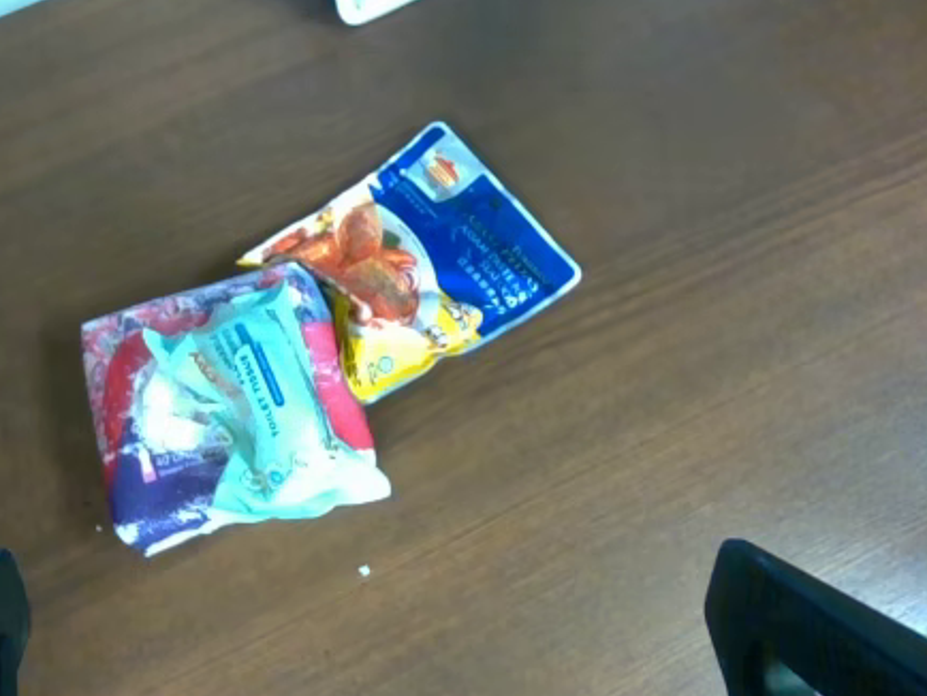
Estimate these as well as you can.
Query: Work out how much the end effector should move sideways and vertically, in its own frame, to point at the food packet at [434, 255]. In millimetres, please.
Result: right by 38 mm; down by 65 mm
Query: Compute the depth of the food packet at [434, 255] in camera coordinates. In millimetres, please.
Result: around 417 mm
